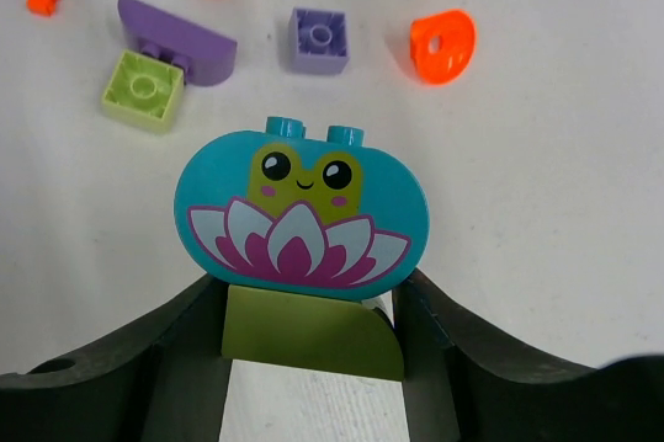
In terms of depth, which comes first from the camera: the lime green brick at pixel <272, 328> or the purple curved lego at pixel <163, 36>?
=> lime green brick
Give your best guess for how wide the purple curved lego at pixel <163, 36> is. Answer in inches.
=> 0.9
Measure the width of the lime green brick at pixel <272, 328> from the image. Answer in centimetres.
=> 1.9
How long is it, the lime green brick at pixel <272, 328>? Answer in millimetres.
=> 44
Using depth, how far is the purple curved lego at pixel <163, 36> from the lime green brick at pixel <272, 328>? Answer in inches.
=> 7.4
